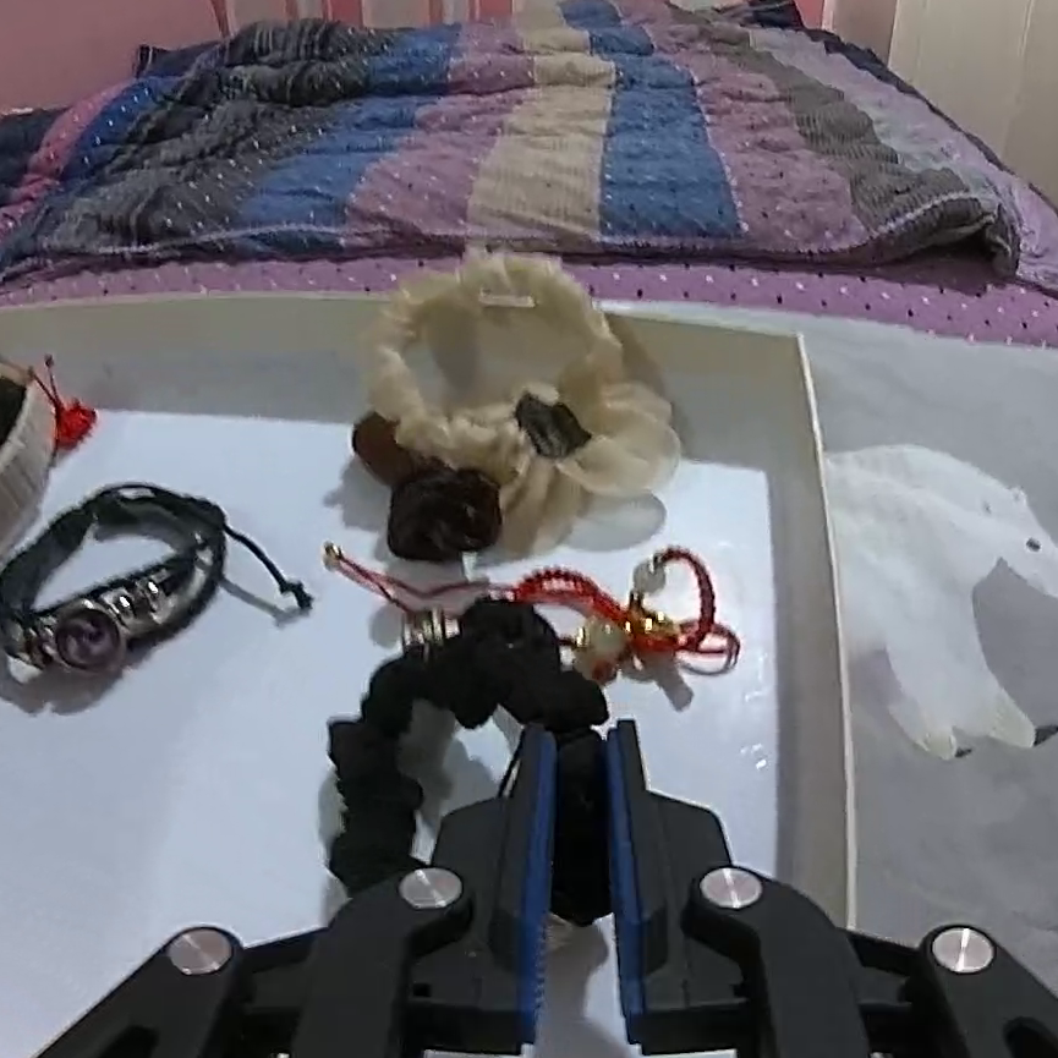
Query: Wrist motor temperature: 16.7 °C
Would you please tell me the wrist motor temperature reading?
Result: The wrist motor temperature is 16.7 °C.
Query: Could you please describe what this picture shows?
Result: A gripper is holding a black scrunchie over a white tray of hair accessories and bracelets, with a striped quilt on a bed behind it.
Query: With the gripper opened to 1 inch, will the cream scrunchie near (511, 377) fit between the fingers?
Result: no
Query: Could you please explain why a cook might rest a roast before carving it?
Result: Resting a roast helps it keep more of its juices when it is carved.
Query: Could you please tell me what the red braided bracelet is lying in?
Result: The white tray
